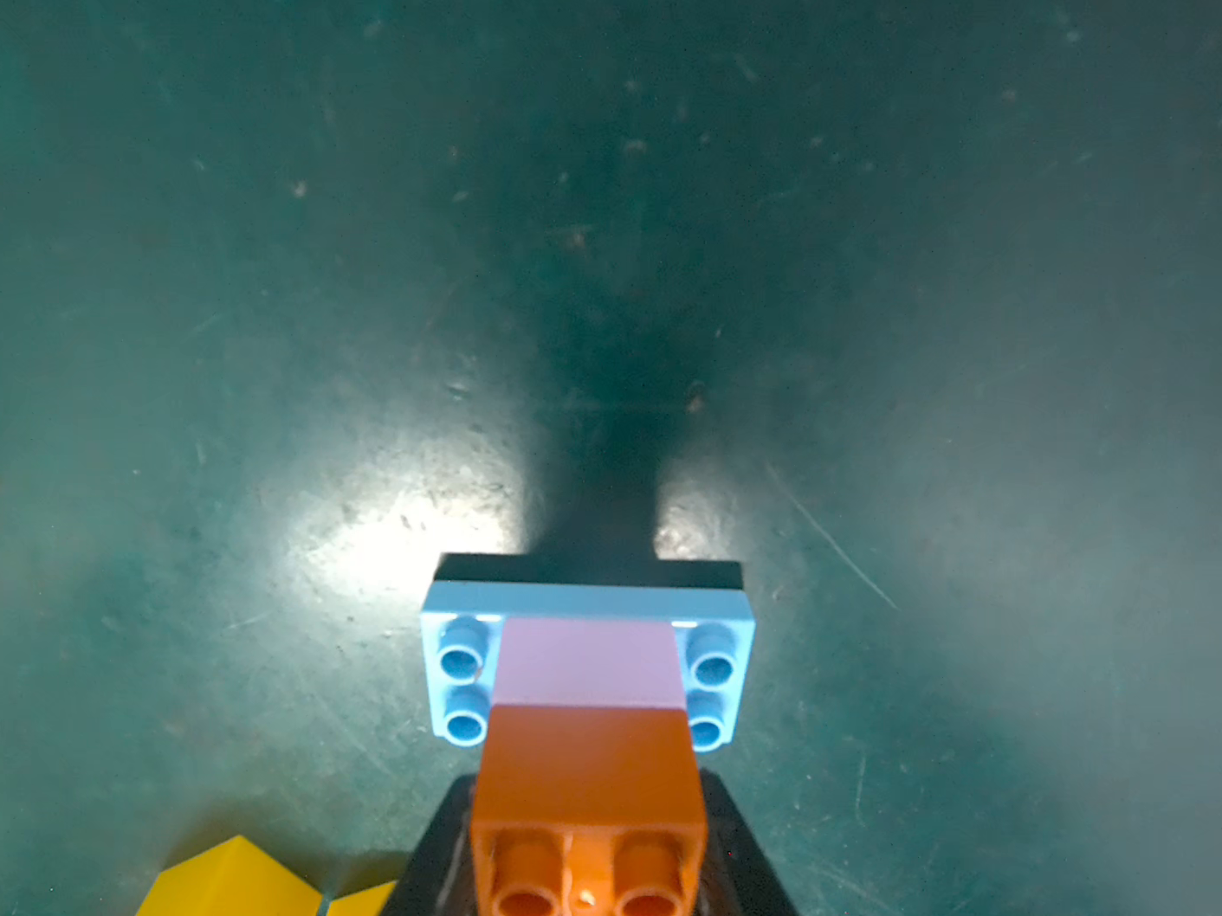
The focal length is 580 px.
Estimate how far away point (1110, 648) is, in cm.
11.6
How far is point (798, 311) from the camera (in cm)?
8.6
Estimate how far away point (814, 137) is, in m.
0.076
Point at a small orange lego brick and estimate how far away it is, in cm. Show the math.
Pixel: (589, 816)
Opposite edges: (473, 849), (702, 851)
Size in pixels = √((702 - 473)² + (851 - 849)²) = 229 px
Physical size ≈ 3.0 cm
Distance = focal length · physical size / size in pixels = 580 · 3.0 / 229 = 7.6 cm
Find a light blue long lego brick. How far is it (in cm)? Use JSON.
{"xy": [468, 607], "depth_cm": 10.4}
